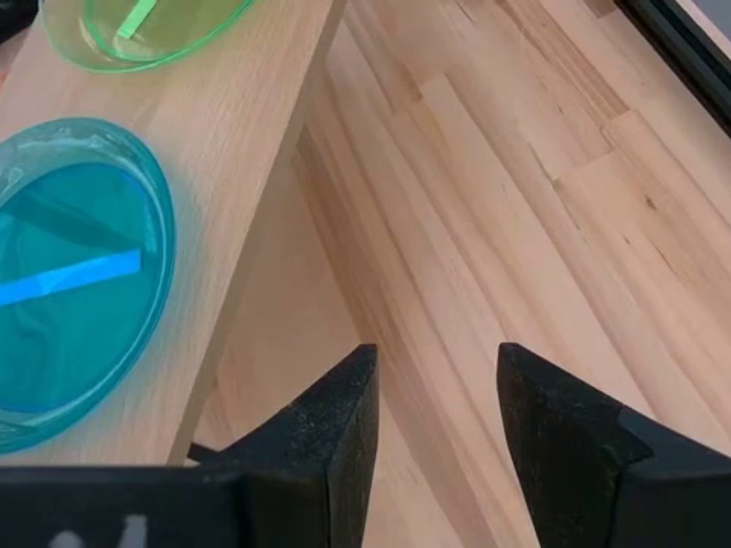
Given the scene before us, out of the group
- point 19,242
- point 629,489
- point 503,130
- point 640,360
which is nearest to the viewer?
point 629,489

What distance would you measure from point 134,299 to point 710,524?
225 millimetres

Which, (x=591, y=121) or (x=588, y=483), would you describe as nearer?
(x=588, y=483)

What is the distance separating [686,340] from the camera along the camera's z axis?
281mm

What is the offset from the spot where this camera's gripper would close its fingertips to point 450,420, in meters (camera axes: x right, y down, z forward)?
(0.036, 0.074, 0.202)

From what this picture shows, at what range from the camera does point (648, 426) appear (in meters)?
0.07

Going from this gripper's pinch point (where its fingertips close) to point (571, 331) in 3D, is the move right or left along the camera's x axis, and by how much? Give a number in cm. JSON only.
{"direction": "right", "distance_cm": 11.2}

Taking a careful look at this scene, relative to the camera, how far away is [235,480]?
0.04 m

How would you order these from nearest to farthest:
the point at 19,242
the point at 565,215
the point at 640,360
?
the point at 19,242, the point at 640,360, the point at 565,215

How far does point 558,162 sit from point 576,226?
0.161 ft

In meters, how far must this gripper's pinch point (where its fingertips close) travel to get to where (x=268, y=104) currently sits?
0.17

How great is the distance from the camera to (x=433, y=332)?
32.9 cm

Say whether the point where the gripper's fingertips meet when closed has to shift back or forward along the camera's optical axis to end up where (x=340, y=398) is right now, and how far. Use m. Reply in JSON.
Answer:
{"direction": "back", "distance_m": 0.031}

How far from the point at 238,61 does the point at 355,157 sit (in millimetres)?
149

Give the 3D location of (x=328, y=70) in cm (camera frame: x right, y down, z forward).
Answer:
(-3.1, -17.1, 41.9)

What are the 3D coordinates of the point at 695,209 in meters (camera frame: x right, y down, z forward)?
(0.210, -0.041, 0.301)

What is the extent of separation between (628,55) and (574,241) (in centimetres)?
14.7

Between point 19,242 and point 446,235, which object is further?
point 446,235

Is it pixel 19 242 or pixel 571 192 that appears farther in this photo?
pixel 571 192

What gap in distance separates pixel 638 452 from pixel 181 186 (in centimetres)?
22.4

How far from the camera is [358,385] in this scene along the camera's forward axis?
8.2cm

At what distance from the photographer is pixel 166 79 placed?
0.26 m

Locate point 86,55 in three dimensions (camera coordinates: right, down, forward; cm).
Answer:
(-15.3, -12.0, 28.1)

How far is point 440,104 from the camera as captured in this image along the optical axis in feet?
1.24

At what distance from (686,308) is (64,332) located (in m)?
0.34

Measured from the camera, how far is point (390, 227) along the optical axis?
36.0cm

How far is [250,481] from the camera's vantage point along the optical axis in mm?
35
